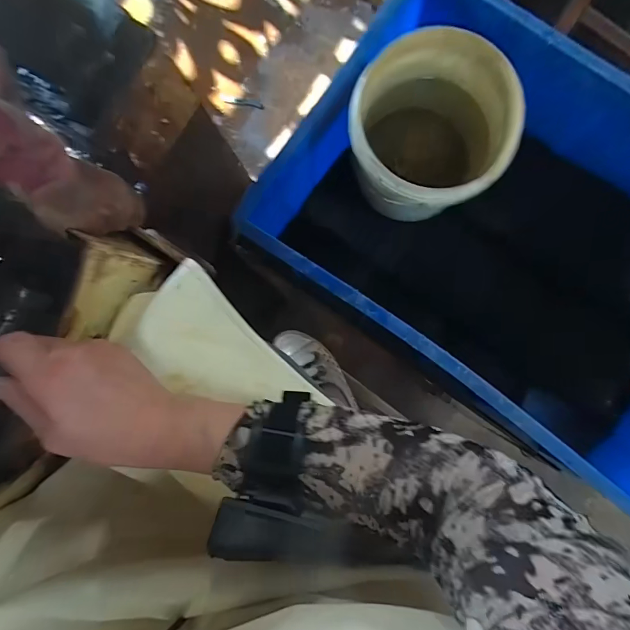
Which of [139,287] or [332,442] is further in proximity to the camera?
[139,287]

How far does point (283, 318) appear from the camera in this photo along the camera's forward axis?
115.2 cm

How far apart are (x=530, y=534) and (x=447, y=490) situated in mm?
50

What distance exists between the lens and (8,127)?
334mm

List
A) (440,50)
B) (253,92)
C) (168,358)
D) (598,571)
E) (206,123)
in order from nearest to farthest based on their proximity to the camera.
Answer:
(598,571)
(168,358)
(440,50)
(206,123)
(253,92)

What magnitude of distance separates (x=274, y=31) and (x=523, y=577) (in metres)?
1.437

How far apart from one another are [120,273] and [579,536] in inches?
15.24

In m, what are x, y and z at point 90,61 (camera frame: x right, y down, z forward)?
(-0.279, -0.315, 0.494)

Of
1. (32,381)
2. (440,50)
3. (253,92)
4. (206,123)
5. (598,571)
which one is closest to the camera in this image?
(598,571)

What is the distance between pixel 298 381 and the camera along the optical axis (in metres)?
0.372

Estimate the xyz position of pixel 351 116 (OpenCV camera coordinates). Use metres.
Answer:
(0.035, -0.194, 0.387)

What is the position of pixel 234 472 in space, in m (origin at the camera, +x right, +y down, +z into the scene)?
(-0.052, 0.102, 0.257)

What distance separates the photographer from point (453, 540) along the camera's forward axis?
212 mm

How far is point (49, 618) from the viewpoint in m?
0.316

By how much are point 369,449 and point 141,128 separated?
1.900 feet

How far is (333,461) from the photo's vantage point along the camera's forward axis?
24.9cm

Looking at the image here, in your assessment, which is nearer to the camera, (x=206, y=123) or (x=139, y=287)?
(x=139, y=287)

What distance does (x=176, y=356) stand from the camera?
1.048ft

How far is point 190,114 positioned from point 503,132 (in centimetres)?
49.3

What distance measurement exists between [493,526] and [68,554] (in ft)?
1.336

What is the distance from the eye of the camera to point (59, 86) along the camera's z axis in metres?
0.490

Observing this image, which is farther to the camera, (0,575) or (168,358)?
(0,575)

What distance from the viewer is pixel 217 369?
1.086 ft
